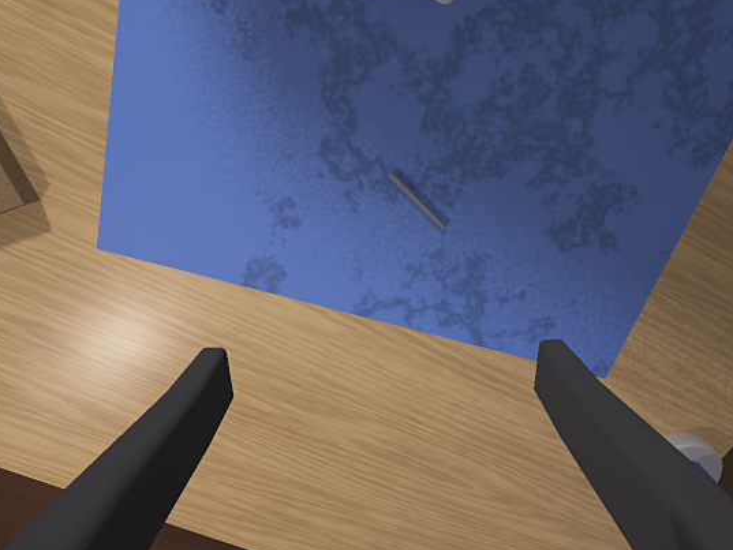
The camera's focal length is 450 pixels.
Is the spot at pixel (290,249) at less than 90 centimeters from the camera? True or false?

True

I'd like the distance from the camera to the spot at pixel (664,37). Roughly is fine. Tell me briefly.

36 centimeters from the camera.

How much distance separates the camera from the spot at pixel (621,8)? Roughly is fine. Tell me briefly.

Roughly 35 centimeters.

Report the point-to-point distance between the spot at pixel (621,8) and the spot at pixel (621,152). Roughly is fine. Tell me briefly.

My estimate is 11 centimeters.

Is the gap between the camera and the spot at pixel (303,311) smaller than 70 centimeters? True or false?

True

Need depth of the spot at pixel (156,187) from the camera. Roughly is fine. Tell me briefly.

Estimated at 41 centimeters.

